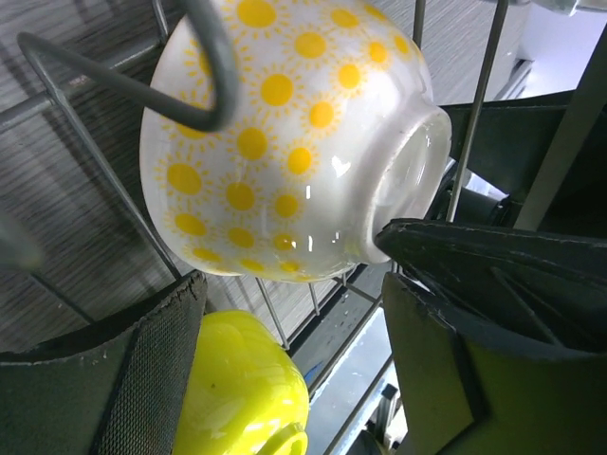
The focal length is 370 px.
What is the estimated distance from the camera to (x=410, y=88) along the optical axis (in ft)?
0.342

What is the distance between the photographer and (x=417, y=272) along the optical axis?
0.418ft

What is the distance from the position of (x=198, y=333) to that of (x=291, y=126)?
8.9 centimetres

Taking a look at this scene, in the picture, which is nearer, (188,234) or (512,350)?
(512,350)

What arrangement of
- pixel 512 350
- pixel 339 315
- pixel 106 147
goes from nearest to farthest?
pixel 512 350
pixel 106 147
pixel 339 315

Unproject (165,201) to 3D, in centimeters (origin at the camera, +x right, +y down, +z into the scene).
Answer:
(-3.9, -0.8, 10.4)

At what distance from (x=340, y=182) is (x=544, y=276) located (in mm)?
64

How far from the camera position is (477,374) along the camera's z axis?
0.233ft

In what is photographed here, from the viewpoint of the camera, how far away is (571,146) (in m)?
0.148

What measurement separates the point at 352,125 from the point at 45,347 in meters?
0.085

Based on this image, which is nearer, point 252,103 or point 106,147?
point 252,103

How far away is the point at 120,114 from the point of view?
11.6 centimetres

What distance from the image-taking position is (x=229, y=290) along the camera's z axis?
202mm

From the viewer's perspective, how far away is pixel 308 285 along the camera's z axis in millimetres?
281

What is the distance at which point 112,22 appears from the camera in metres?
0.103

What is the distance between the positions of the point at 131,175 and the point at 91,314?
0.055 meters

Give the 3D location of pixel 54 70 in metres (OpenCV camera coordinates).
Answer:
(-0.066, -0.042, 0.097)

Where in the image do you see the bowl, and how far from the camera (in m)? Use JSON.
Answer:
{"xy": [285, 142], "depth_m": 0.093}
